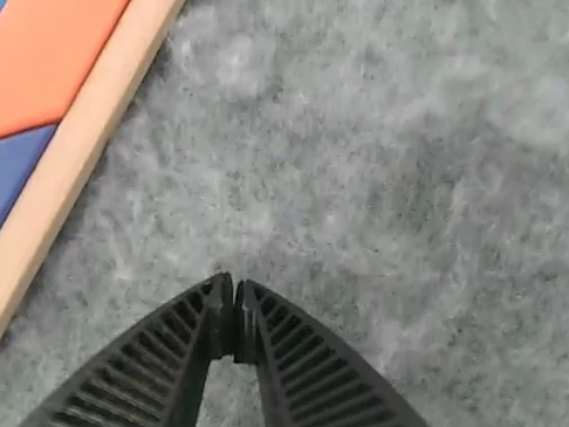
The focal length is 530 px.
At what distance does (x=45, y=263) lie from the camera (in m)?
0.13

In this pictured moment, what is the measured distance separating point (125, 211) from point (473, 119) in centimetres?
10.0

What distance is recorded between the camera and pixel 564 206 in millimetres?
154

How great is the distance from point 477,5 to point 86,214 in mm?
125

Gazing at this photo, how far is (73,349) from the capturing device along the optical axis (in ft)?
0.43

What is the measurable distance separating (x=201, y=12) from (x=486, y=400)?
131 millimetres

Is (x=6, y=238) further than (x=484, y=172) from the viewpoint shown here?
No

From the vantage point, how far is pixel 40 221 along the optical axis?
13.2 cm

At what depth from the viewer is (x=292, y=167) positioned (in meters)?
0.14

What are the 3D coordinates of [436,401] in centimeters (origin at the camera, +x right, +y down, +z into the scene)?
(4.0, 5.0, 14.2)

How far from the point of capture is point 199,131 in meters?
0.14

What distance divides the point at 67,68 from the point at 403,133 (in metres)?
0.09

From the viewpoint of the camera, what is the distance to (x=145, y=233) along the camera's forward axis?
0.14 metres

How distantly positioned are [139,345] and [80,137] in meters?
0.06

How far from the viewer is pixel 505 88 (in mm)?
155

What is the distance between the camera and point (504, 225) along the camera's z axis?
15.1 cm

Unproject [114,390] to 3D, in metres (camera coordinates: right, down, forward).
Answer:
(-0.028, 0.029, 0.088)

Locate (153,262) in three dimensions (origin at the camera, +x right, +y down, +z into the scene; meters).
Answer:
(-0.034, 0.013, 0.136)
